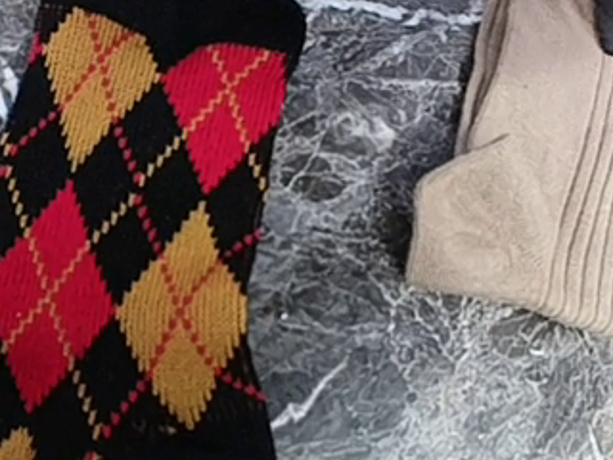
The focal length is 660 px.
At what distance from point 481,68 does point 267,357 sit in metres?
0.123

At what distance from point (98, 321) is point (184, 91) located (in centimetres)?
6.8

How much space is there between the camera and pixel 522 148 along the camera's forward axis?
0.210 meters

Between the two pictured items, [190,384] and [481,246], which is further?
[481,246]

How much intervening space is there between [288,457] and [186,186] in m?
0.080

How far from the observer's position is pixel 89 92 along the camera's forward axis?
0.569 ft

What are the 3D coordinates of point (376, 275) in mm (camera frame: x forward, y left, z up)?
(195, -21, -13)

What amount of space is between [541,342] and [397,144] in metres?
0.081

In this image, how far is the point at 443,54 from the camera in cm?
22.3

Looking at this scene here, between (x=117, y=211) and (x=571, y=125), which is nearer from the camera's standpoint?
(x=117, y=211)

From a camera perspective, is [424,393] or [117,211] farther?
[424,393]

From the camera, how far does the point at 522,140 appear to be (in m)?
0.211

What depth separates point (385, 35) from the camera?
217mm

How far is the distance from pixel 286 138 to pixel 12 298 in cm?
9.1

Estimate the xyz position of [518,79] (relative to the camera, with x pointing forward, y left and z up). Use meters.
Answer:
(0.216, -0.074, 0.052)

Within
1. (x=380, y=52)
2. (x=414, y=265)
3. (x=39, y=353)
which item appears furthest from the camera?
(x=380, y=52)

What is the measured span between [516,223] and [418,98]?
0.171 feet

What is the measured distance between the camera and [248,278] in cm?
16.9

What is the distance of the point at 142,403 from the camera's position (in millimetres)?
159

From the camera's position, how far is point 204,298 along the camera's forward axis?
0.534 ft

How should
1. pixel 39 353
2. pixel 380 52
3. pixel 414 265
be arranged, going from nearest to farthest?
pixel 39 353 → pixel 414 265 → pixel 380 52

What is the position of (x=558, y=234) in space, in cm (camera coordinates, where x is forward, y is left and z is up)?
(21.1, -8.5, -0.2)

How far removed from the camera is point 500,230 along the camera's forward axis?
0.199 meters
